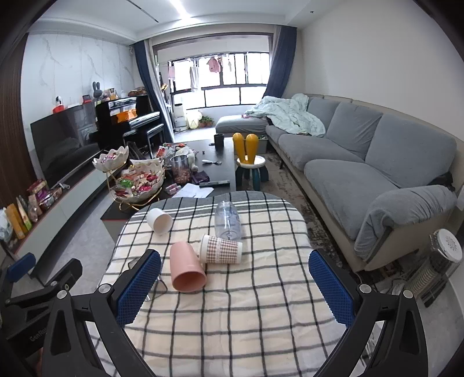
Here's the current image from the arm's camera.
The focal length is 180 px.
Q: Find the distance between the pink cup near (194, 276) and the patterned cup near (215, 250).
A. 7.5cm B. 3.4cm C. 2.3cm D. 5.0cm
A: A. 7.5cm
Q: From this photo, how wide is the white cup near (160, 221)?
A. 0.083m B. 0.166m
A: A. 0.083m
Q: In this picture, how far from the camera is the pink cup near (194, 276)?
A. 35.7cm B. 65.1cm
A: A. 35.7cm
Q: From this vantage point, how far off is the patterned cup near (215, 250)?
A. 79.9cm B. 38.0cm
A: B. 38.0cm
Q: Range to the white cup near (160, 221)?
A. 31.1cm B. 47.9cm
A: B. 47.9cm
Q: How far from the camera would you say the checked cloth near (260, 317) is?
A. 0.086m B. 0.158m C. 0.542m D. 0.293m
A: D. 0.293m
